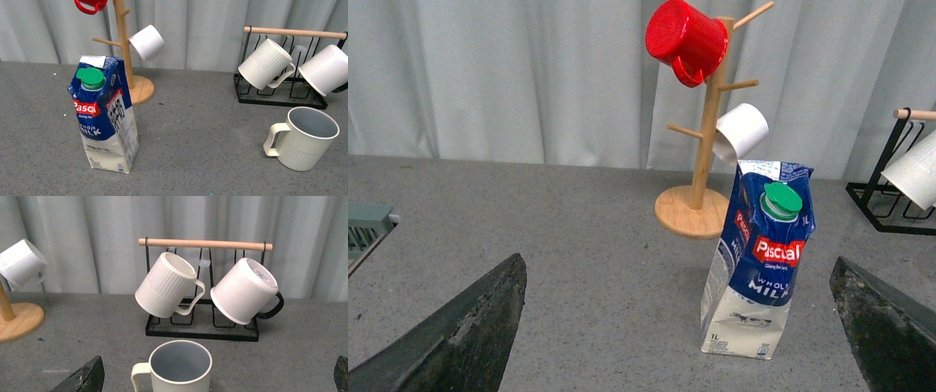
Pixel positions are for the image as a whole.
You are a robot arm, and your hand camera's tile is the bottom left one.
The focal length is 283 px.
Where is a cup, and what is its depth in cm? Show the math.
Position in the image: (178, 383)
Opposite edges: (131, 378), (209, 387)
Size in pixels = sqrt((209 - 131)**2 + (387 - 378)**2) = 79 px
Actual size ~ 10.4 cm
Depth = focal length * actual size / size in pixels = 283 * 10.4 / 79 = 37.3 cm
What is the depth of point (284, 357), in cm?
51.8
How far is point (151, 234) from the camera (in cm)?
63.3
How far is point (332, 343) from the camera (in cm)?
55.7
